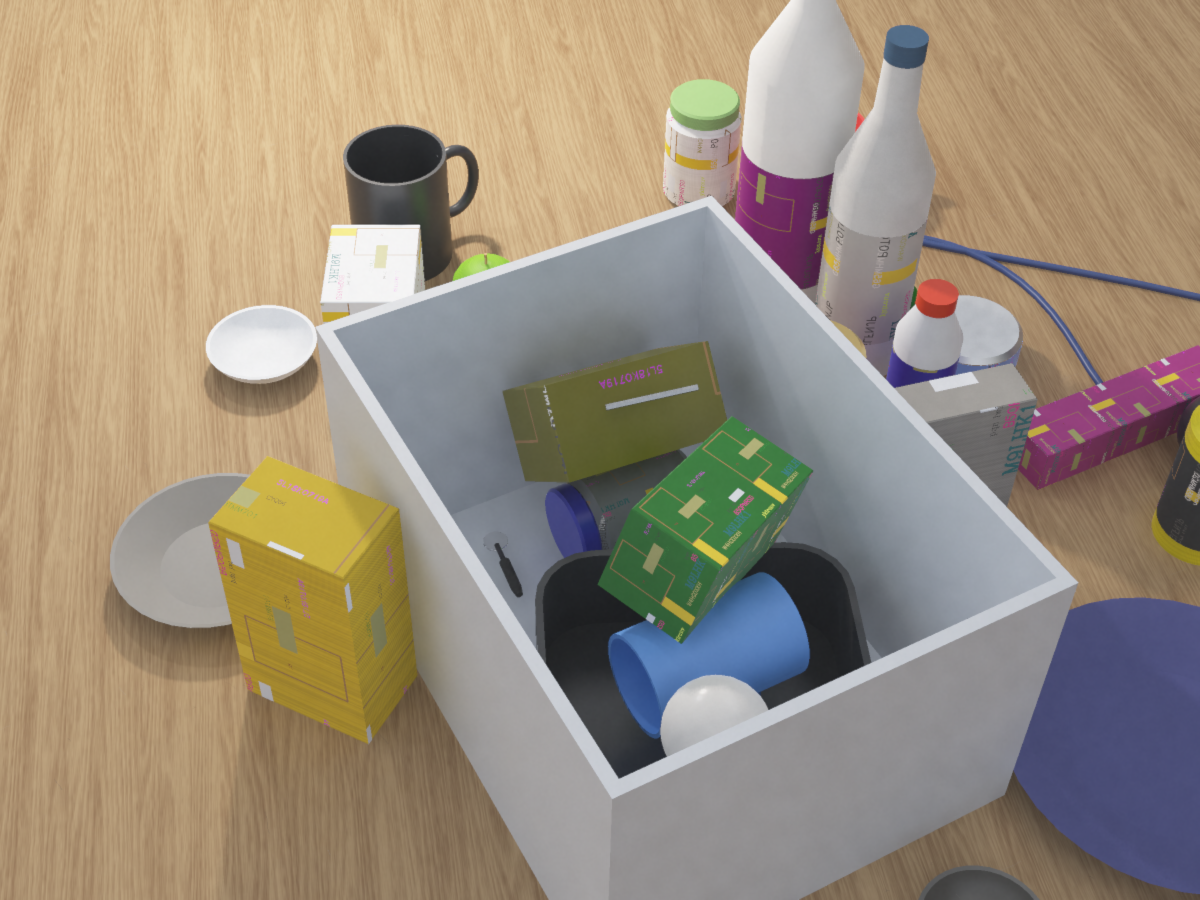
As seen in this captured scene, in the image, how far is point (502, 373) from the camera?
118.2 cm

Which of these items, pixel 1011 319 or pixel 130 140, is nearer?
pixel 1011 319

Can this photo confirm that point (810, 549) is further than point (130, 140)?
No

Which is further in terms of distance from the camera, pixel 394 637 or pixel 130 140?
pixel 130 140

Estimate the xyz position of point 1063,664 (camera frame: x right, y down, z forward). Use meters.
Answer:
(0.322, 0.149, 1.156)

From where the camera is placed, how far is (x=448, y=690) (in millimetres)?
1093

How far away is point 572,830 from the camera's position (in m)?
0.929

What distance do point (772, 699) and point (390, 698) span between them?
0.260 meters

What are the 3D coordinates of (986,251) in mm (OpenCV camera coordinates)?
(343, -176, 1478)

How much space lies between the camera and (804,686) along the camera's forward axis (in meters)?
1.148

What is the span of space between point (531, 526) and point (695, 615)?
25.6 cm

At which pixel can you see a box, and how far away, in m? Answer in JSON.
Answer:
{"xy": [1109, 419], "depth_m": 1.286}

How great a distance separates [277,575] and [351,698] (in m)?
0.111

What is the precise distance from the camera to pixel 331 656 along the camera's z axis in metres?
1.060

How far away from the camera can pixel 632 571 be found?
1035mm

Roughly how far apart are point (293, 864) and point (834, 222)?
620mm

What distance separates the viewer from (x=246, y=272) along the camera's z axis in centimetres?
145.4

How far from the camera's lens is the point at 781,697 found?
1141mm

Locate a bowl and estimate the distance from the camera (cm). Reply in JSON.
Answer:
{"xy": [261, 344], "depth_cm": 138.4}
